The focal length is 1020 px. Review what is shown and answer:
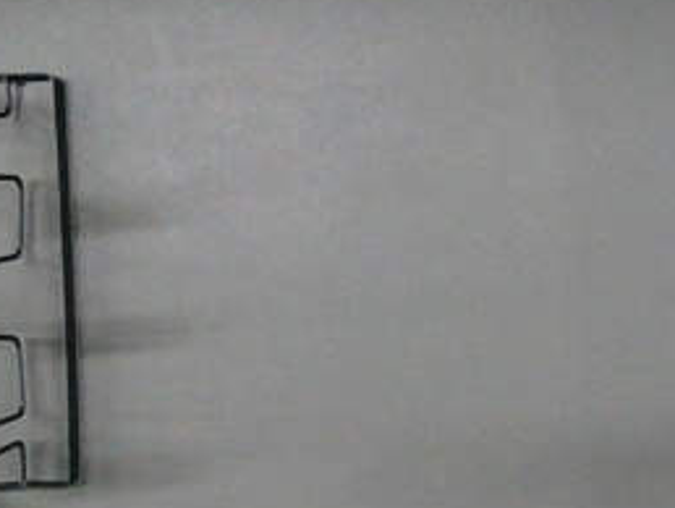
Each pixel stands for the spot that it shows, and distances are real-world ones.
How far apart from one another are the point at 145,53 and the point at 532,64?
21.0 cm

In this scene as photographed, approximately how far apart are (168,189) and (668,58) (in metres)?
0.280

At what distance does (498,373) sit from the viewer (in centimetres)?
55.1

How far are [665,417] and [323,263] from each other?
0.679ft

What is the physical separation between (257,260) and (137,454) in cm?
12.8

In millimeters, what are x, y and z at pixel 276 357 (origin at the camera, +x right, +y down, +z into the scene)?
(-33, 57, 564)

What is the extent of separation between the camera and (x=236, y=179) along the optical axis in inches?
22.20

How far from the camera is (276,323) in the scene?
563 mm

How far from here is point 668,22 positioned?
53.8cm

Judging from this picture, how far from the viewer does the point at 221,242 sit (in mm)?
565

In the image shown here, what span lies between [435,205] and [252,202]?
0.100 meters

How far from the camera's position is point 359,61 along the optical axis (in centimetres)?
55.6

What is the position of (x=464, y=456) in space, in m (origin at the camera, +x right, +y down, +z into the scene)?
(0.071, 0.113, 0.554)

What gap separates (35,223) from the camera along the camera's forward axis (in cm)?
57.6

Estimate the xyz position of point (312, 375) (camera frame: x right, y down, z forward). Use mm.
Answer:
(-13, 68, 562)

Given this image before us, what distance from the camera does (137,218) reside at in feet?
1.870

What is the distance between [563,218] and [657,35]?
0.110 metres

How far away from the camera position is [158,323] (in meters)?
0.570
